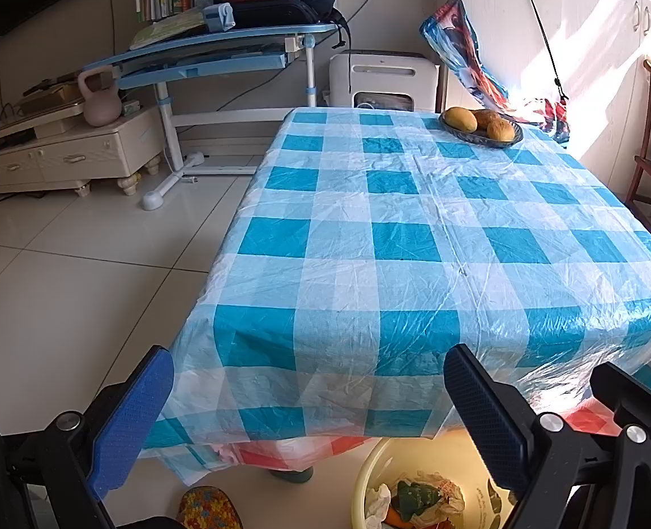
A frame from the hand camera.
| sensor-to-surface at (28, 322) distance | 74.5 centimeters |
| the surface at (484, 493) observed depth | 38.4 centimeters |
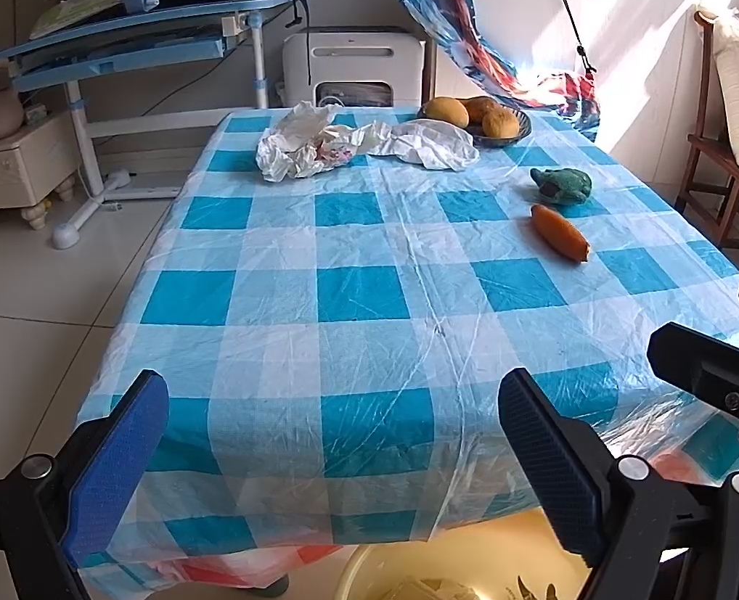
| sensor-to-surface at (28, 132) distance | 95.1 centimeters |
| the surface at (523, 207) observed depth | 38.1 centimeters |
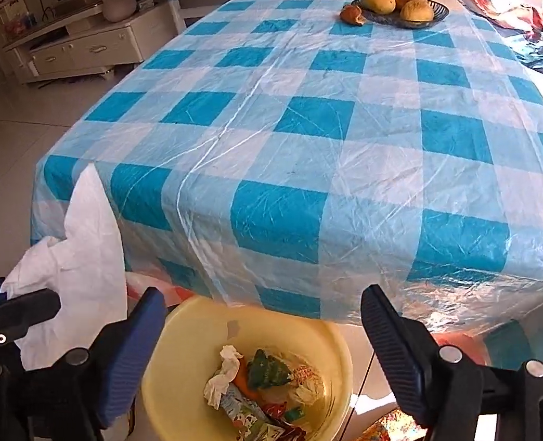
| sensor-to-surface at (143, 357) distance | 8.6 centimeters |
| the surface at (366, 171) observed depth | 19.2 centimeters |
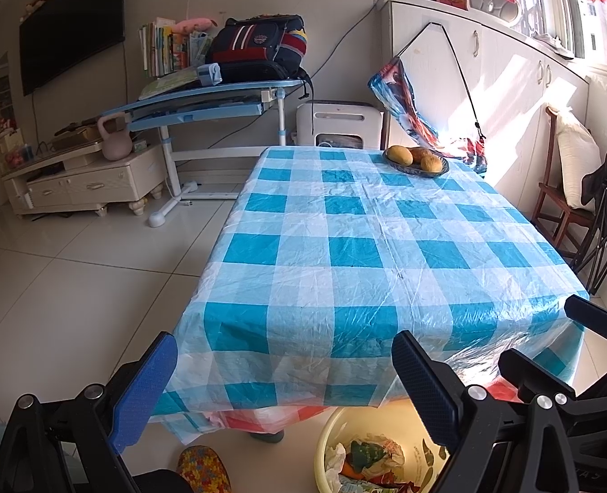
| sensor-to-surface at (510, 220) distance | 36.6 centimeters |
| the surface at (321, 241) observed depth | 31.2 centimeters |
